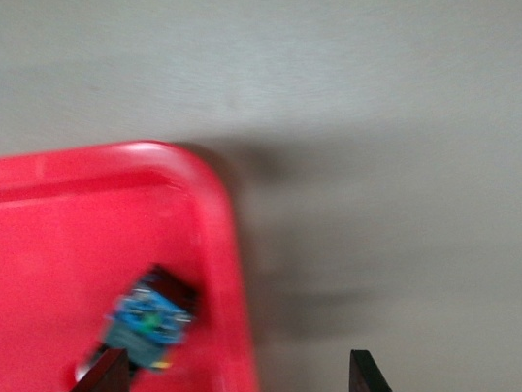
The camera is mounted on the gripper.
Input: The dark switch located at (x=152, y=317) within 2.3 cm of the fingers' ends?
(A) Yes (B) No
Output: B
